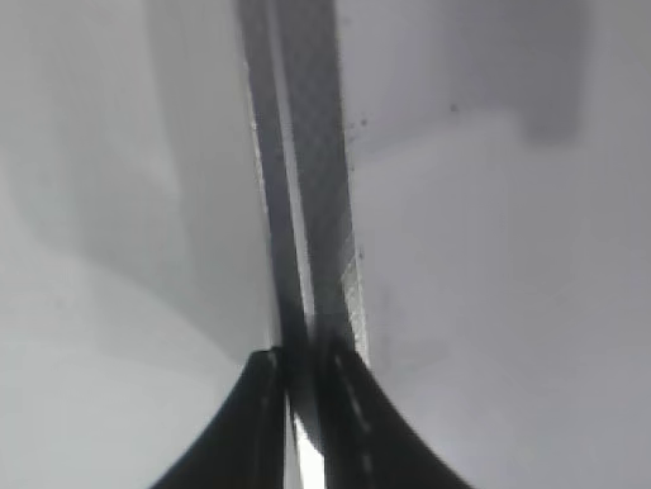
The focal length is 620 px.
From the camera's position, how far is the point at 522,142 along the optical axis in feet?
0.379

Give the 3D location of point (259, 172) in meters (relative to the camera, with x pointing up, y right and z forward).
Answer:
(0.013, -0.012, 0.114)

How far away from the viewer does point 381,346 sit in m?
0.124

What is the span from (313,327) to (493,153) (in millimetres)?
46

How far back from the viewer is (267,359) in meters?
0.111

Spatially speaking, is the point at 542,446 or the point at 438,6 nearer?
the point at 438,6

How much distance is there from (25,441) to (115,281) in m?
0.039

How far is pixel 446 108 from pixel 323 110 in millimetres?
22

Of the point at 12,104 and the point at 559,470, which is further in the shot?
the point at 559,470

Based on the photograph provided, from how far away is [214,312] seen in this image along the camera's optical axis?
122 mm

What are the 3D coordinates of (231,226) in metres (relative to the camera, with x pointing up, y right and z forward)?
(0.003, -0.018, 0.117)

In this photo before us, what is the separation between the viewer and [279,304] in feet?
0.400

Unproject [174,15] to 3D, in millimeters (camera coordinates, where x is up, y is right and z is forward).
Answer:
(39, -26, 105)

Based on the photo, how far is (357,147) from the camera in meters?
0.112

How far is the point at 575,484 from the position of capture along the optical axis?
141mm

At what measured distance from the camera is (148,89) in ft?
0.355

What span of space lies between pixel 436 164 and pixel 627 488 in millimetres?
87

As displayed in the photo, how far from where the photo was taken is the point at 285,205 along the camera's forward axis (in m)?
0.113

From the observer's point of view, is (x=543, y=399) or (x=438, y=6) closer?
(x=438, y=6)

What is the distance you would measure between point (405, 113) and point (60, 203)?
65mm
